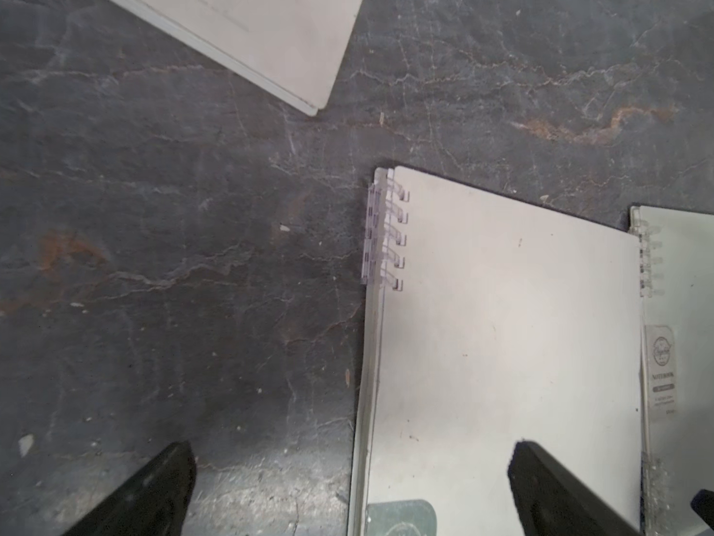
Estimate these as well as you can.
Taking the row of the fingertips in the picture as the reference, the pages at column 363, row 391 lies above it.
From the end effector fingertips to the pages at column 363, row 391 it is 5 centimetres.
